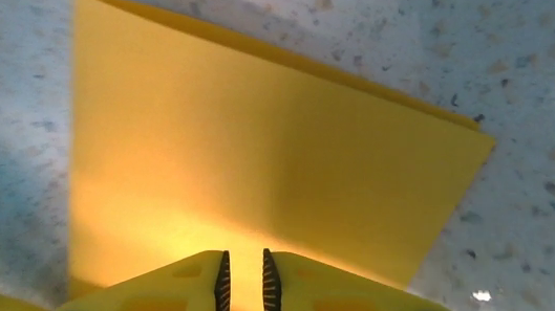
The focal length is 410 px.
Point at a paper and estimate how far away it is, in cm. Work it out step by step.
Position in the image: (219, 140)
Edges: (74, 137), (417, 266)
Apparent size = √((417 - 74)² + (266 - 137)²) = 366 px
Physical size ≈ 9.5 cm
Depth = focal length × physical size / apparent size = 410 × 9.5 / 366 = 10.6 cm
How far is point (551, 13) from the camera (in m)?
0.07
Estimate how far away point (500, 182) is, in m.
0.08
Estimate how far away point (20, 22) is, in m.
0.13
